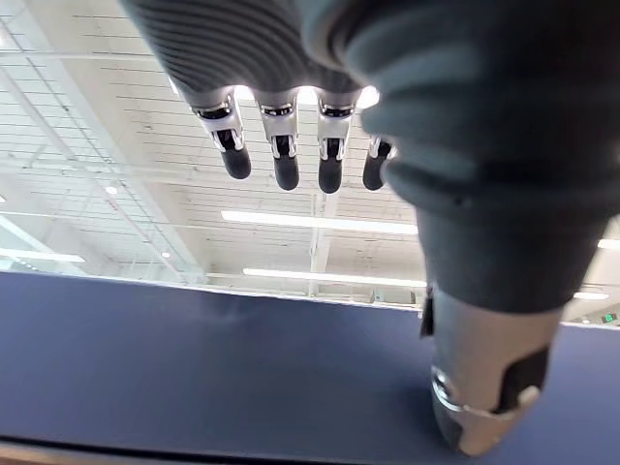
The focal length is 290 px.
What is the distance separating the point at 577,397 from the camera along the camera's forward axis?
107 millimetres

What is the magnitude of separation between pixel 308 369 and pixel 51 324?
0.318 ft

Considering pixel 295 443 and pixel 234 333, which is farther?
pixel 234 333

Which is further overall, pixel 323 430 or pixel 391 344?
pixel 391 344

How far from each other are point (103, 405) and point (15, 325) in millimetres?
52

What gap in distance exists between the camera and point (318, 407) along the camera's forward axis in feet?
0.307

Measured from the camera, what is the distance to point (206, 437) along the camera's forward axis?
8.6cm

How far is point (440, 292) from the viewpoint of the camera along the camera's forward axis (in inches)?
2.60

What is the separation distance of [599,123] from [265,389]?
4.06 inches

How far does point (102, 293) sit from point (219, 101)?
0.294ft

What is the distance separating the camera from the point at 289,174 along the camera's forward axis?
0.184 metres

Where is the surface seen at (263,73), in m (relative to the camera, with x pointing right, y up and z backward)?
(-0.014, 0.043, -0.076)

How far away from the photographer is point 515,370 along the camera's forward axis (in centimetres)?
6.4

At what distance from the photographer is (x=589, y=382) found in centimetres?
11.1

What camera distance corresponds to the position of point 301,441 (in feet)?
0.283

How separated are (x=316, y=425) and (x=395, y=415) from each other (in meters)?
0.025

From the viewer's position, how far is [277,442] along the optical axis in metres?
0.086

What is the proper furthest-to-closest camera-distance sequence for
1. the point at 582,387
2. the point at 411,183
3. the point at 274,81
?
the point at 582,387
the point at 274,81
the point at 411,183

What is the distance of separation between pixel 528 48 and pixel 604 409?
134 millimetres

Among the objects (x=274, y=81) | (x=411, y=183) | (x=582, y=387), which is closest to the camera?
(x=411, y=183)

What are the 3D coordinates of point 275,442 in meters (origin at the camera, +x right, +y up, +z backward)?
(-0.012, -0.059, -0.086)

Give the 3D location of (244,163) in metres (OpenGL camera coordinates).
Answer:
(-0.043, 0.045, -0.172)

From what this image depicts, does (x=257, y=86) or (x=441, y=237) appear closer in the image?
(x=441, y=237)
